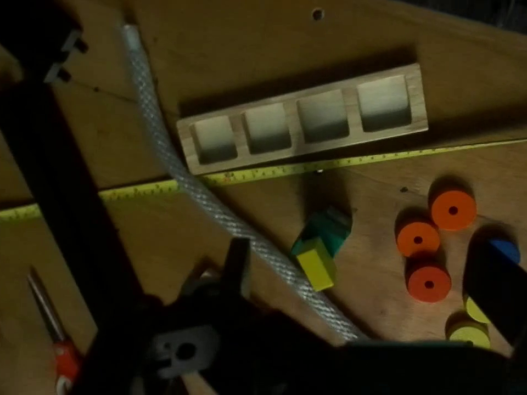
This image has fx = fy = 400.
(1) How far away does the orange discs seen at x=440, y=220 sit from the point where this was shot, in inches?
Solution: 13.5 in, roughly.
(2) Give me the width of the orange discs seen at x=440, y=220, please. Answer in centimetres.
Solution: Looks like 3.7 cm.
